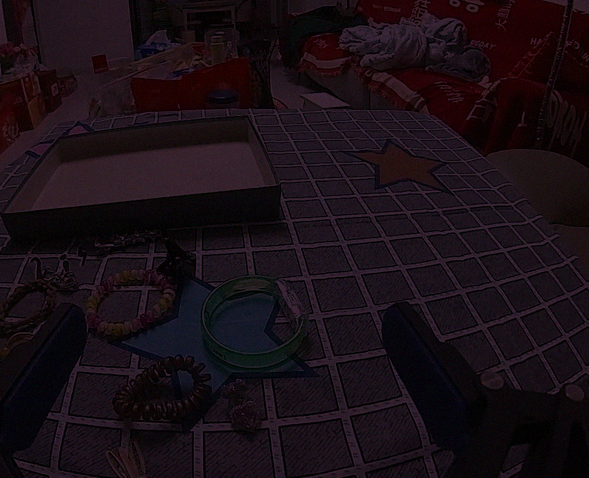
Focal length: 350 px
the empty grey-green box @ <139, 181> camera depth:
381 millimetres
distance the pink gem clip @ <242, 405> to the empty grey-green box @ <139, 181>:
298 millimetres
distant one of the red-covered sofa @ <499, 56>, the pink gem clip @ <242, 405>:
the red-covered sofa
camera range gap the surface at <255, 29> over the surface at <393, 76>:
3595 millimetres
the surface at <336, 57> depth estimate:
1934 millimetres
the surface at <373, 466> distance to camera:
165 millimetres
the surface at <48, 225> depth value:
282 millimetres
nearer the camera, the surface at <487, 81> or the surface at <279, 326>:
the surface at <279, 326>
